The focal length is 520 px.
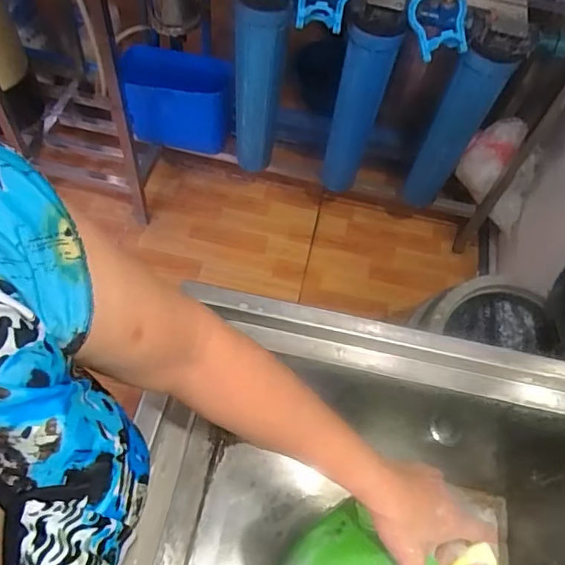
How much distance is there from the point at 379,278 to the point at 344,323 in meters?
1.188

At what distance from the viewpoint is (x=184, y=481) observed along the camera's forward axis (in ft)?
2.109

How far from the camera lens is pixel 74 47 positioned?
1878 mm

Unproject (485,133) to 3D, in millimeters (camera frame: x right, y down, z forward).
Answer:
(623, -456, 1588)

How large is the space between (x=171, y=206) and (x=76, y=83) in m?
0.563

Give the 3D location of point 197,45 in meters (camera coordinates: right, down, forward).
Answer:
(-0.259, -0.727, 1.587)

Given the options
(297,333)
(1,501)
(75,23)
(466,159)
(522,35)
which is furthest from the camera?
(75,23)

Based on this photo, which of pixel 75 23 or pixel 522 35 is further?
pixel 75 23

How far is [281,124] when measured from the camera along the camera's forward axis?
181.5 centimetres

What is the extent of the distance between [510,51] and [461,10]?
0.141 meters

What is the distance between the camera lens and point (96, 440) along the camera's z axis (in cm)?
28.4

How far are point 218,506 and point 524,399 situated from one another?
0.538 meters

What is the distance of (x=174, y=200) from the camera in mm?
1854

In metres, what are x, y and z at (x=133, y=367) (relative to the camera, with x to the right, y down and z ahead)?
(-0.099, 0.057, 0.347)

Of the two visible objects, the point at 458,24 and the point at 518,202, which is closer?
the point at 458,24

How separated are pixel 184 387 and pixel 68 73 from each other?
187.4cm

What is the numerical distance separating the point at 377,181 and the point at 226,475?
1.207m

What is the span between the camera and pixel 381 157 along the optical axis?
1.777 m

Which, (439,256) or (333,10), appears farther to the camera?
(439,256)

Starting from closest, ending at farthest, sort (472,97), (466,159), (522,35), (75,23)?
1. (522,35)
2. (472,97)
3. (466,159)
4. (75,23)

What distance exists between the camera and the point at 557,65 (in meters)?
1.448

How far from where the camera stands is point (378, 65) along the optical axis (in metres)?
1.171

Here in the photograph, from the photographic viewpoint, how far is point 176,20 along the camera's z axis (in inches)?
52.81
